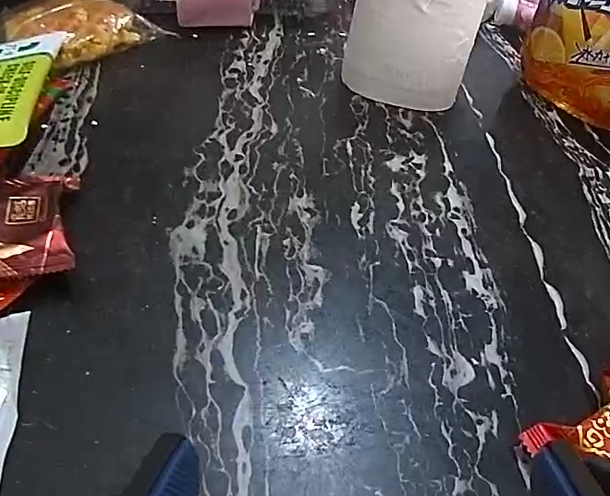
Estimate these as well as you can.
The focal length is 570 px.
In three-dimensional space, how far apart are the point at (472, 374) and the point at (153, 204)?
around 15.9 centimetres
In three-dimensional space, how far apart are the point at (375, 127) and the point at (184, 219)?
around 12.9 centimetres
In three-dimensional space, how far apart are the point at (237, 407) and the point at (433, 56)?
around 22.8 centimetres
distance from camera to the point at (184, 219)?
around 25.1 centimetres
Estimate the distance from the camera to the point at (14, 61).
around 27.0 centimetres
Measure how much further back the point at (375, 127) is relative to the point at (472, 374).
around 10.7 centimetres
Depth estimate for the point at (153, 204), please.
around 25.6 centimetres
